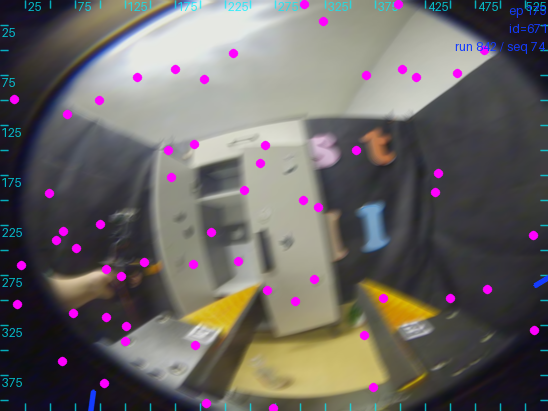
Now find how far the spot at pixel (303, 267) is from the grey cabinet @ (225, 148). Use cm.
61.4
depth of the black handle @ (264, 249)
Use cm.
54.7
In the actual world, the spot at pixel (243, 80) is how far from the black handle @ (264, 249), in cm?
244.2
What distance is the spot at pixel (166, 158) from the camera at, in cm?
51.2
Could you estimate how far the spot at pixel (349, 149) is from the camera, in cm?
100.2
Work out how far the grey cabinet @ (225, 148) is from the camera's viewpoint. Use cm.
73.0
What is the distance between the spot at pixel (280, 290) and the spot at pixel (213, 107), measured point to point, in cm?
278.6
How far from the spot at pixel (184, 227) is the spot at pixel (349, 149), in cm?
99.3
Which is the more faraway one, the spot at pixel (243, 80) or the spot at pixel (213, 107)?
spot at pixel (213, 107)
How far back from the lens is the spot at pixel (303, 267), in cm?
57.3
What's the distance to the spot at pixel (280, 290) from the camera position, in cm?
54.2
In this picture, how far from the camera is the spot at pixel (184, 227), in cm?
58.1
